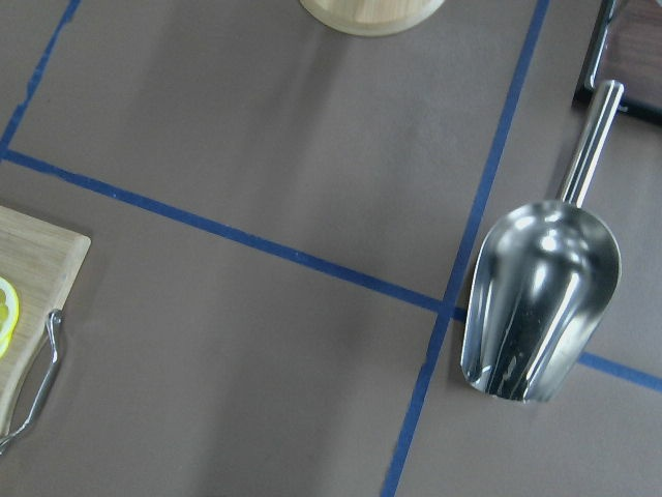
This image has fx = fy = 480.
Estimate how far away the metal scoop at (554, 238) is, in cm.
32.8
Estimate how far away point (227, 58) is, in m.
0.42
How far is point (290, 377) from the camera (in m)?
0.37
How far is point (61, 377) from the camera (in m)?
0.37
